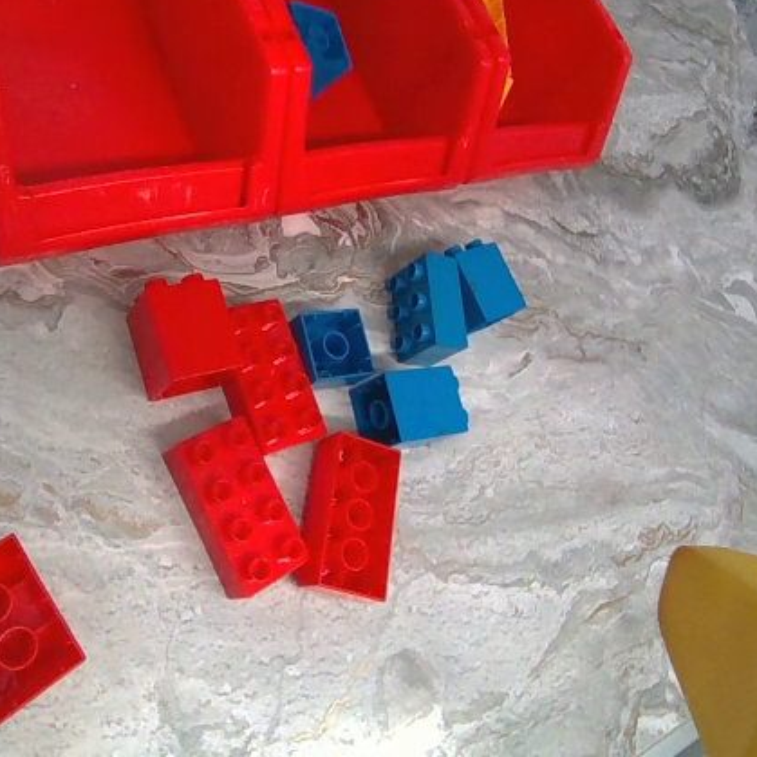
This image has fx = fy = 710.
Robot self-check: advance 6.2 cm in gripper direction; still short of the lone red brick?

Yes.

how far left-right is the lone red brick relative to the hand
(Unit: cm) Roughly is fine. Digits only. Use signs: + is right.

-9

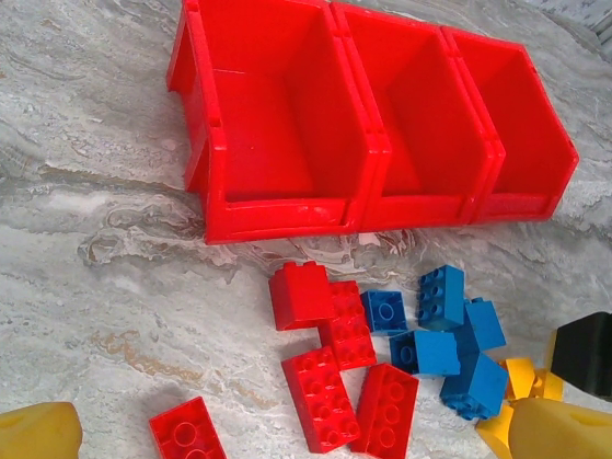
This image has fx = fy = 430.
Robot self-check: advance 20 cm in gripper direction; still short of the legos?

No.

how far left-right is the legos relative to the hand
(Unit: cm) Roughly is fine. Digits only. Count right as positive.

2

